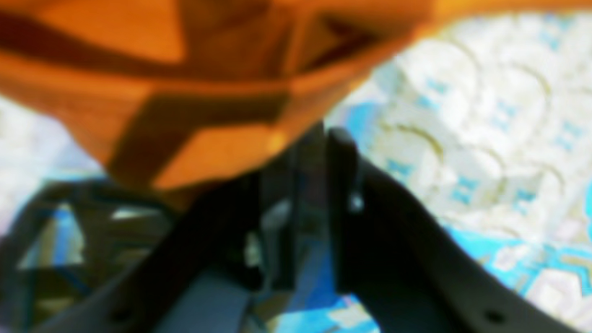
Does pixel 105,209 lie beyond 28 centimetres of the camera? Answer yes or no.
No
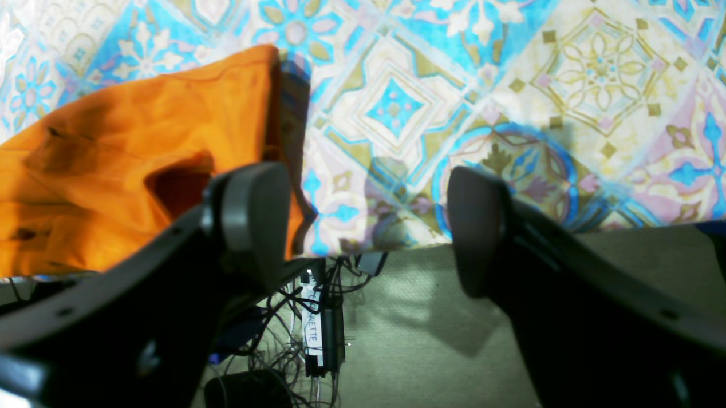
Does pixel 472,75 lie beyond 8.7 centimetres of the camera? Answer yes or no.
Yes
